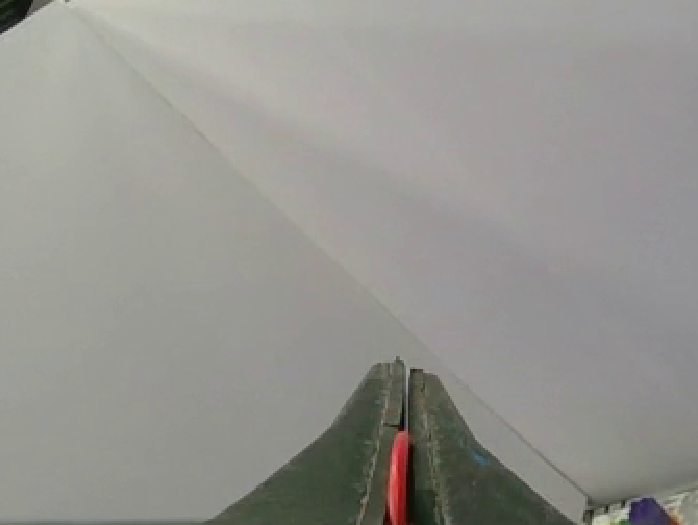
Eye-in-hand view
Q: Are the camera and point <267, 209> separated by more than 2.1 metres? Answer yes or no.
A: No.
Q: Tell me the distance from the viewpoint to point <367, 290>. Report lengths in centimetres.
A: 110.1 centimetres.
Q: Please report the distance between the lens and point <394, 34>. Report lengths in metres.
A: 0.856 metres.
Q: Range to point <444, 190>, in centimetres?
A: 95.0 centimetres.
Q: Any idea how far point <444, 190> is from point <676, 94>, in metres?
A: 0.284 metres.
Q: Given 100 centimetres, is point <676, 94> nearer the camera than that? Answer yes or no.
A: Yes.
